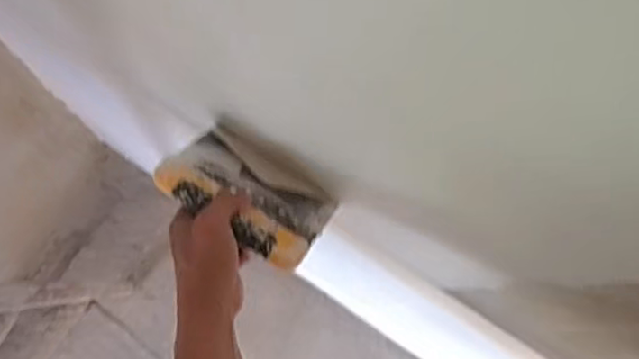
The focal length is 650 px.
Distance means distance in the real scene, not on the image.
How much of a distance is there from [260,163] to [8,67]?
767 millimetres

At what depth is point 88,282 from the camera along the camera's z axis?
1808 millimetres

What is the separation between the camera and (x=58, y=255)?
78.07 inches

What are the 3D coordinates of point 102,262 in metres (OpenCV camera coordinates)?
(-0.637, 0.242, 1.854)

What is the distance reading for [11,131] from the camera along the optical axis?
131.9cm

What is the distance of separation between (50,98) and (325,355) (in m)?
1.084

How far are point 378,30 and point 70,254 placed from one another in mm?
1690

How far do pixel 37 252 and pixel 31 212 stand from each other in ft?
0.842

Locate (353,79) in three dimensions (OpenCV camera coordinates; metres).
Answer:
(0.031, -0.095, 0.615)

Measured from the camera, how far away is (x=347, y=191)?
0.617 metres

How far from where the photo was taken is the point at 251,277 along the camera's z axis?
1.904 meters

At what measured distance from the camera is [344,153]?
620 millimetres

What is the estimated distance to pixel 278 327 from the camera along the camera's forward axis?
1.922 meters

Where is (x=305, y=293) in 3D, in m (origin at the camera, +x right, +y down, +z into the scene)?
(-0.044, 0.343, 1.937)

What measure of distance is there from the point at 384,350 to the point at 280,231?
57.70 inches

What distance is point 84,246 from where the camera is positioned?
6.215ft

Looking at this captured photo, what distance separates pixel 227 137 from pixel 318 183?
0.101 meters

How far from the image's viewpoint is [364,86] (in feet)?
2.004
